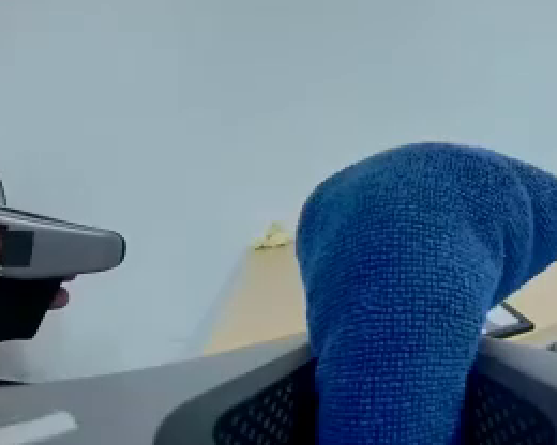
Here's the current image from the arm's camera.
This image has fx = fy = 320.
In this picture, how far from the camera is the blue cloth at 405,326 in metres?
0.07

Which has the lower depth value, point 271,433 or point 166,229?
point 271,433

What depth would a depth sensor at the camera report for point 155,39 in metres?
1.37

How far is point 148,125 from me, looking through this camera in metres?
1.43

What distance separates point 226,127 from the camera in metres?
1.41

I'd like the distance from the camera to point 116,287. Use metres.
1.54

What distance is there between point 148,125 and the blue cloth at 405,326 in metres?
1.55

